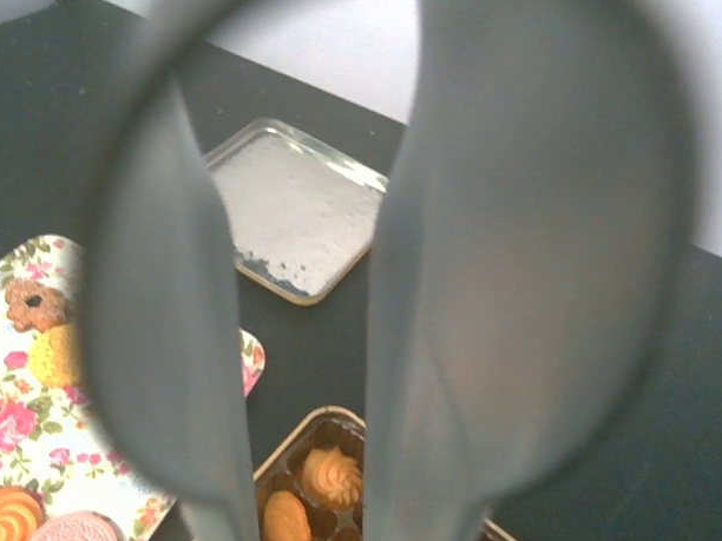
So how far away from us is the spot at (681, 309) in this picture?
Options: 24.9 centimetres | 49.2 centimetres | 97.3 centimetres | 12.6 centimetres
49.2 centimetres
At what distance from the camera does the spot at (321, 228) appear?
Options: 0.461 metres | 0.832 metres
0.461 metres
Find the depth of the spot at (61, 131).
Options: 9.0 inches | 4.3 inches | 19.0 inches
19.0 inches
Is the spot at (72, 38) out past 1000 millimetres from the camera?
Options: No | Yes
No
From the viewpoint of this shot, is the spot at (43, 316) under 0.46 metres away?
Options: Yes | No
Yes
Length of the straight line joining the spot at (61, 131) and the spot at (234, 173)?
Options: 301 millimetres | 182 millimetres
182 millimetres
